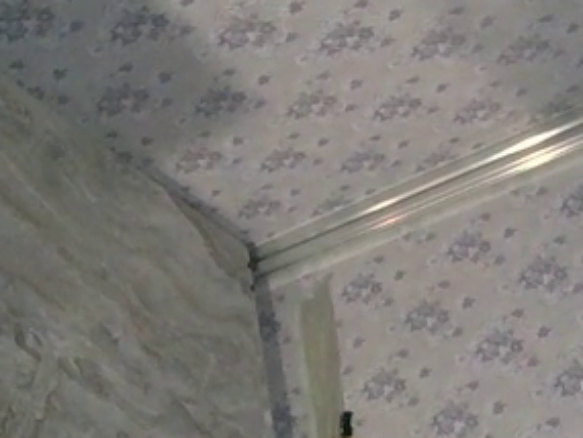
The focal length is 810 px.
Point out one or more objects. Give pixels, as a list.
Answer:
- blade [324, 428]

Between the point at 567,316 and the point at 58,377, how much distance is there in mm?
489

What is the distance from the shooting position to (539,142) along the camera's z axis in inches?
33.20

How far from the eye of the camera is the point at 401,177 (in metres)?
0.886

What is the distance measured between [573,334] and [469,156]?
0.219m

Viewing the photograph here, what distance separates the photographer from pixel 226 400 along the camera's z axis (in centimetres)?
73.7

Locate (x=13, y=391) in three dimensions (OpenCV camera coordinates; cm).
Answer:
(-17.6, 11.0, 51.1)

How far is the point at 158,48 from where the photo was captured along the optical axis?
2.195 ft

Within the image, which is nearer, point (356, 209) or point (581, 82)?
point (581, 82)

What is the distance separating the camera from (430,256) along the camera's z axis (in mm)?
882

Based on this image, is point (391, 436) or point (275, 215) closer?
point (391, 436)

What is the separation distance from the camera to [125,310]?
25.81 inches

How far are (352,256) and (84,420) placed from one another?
1.444 ft

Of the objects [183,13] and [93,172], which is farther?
[93,172]

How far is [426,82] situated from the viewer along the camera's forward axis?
0.760 metres

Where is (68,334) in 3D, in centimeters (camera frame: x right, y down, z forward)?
(-15.9, 8.3, 57.9)

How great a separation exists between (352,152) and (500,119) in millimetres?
156

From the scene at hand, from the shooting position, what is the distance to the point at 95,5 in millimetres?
622
